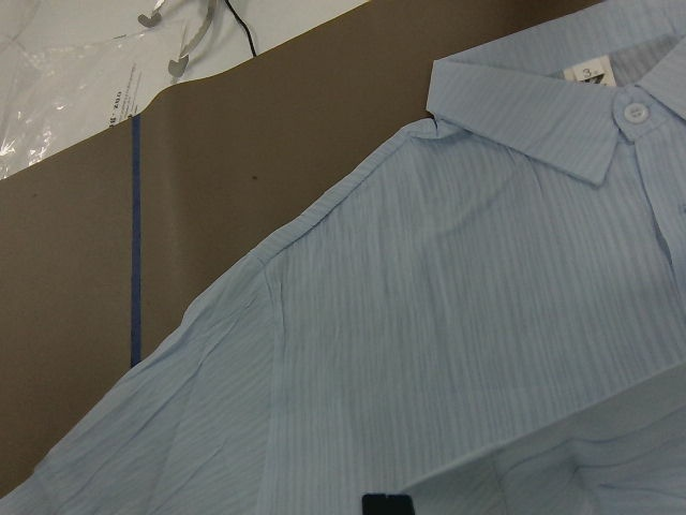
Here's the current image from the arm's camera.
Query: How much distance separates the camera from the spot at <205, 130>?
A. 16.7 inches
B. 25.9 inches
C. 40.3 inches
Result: A. 16.7 inches
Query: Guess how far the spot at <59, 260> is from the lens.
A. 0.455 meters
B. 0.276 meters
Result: A. 0.455 meters
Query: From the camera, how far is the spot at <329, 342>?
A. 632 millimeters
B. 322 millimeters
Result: B. 322 millimeters
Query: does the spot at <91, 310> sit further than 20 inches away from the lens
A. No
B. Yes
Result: A. No
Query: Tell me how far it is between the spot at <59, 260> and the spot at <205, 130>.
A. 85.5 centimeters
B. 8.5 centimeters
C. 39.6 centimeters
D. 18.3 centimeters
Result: D. 18.3 centimeters
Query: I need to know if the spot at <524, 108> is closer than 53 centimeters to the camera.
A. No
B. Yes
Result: B. Yes
